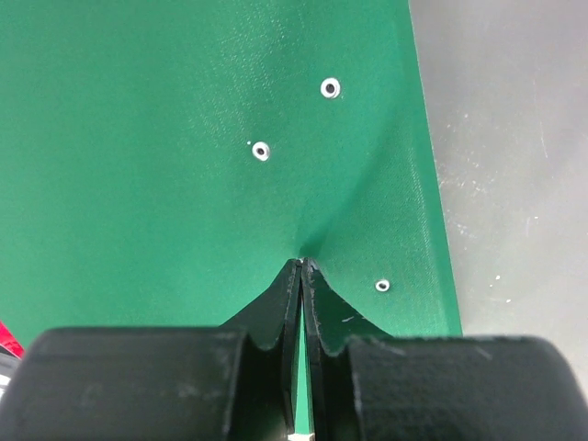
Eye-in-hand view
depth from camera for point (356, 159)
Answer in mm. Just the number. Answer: 127
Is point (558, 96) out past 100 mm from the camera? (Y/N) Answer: Y
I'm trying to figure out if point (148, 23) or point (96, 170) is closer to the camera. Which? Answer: point (148, 23)
